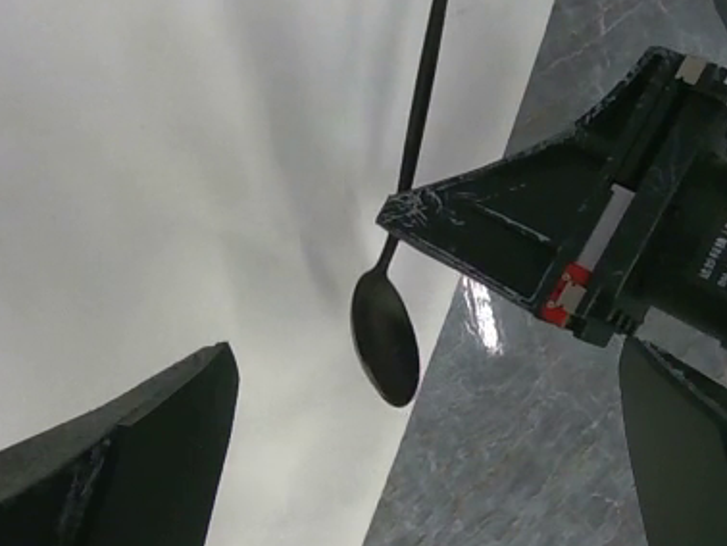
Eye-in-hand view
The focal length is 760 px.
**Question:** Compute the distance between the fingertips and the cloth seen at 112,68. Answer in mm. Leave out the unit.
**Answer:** 210

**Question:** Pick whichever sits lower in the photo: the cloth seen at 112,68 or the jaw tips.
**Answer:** The jaw tips

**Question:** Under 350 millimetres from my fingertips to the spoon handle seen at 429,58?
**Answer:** Yes

